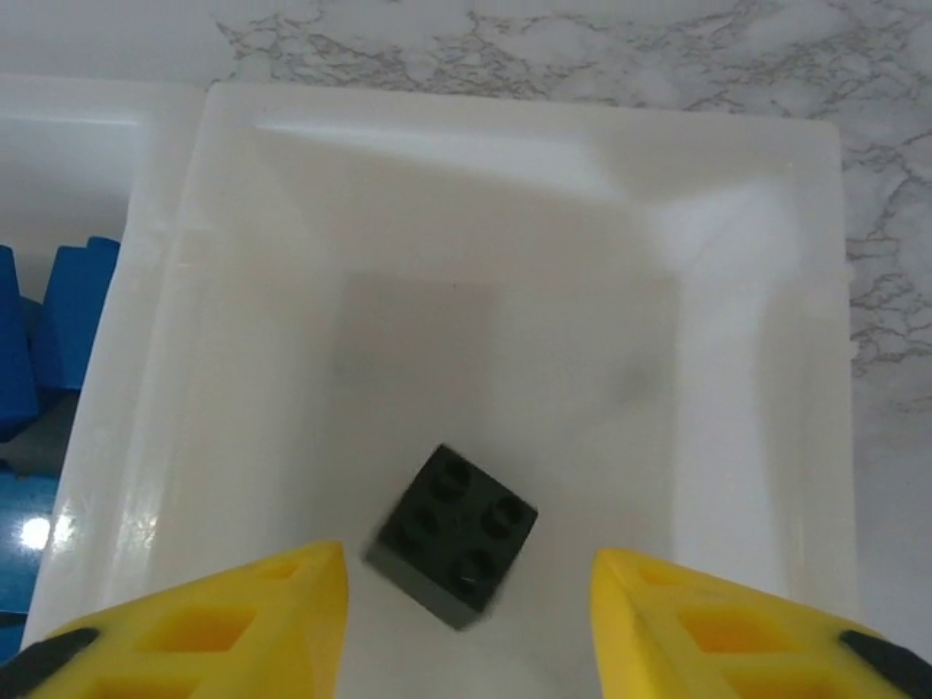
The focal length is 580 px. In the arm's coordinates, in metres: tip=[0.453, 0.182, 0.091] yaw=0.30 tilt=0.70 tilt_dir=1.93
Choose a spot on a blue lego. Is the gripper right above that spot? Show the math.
Blue lego: pixel (26, 498)
Going straight down, the gripper lands at: (478, 555)
Error right in the image ≈ -0.110 m
Error up in the image ≈ 0.012 m
Image right, in the arm's axes = (cos(yaw), sin(yaw)) = (cos(0.30), sin(0.30)) = (0.955, 0.296)
Image up, in the arm's axes = (-sin(yaw), cos(yaw)) = (-0.296, 0.955)
Move = error right * image right + error up * image up = -0.110 * (0.955, 0.296) + 0.012 * (-0.296, 0.955) = (-0.109, -0.021) m
Target = tip + move = (0.453, 0.182) + (-0.109, -0.021) = (0.344, 0.161) m
Distance to move = sqrt((-0.109)^2 + (-0.021)^2) = 0.111 m
Lined up (within 0.02 m)? 0.111 >= 0.02, so no
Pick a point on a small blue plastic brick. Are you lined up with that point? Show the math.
Small blue plastic brick: pixel (82, 270)
Going straight down, the gripper lands at: (478, 555)
Error right in the image ≈ -0.107 m
Error up in the image ≈ 0.072 m
Image right, in the arm's axes = (cos(yaw), sin(yaw)) = (cos(0.30), sin(0.30)) = (0.955, 0.296)
Image up, in the arm's axes = (-sin(yaw), cos(yaw)) = (-0.296, 0.955)
Move = error right * image right + error up * image up = -0.107 * (0.955, 0.296) + 0.072 * (-0.296, 0.955) = (-0.123, 0.037) m
Target = tip + move = (0.453, 0.182) + (-0.123, 0.037) = (0.330, 0.219) m
Distance to move = sqrt((-0.123)^2 + 0.037^2) = 0.128 m
Lined up (within 0.02 m)? 0.128 >= 0.02, so no
